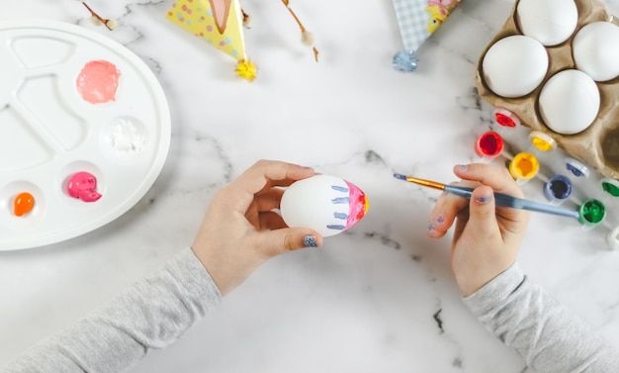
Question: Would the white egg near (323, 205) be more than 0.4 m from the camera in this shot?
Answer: Yes.

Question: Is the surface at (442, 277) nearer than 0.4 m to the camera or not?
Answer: No.

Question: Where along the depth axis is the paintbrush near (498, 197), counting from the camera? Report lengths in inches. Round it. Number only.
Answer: 25

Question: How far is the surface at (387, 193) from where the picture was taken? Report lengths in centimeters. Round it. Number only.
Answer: 69

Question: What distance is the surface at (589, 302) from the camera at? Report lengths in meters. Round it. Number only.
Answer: 0.68

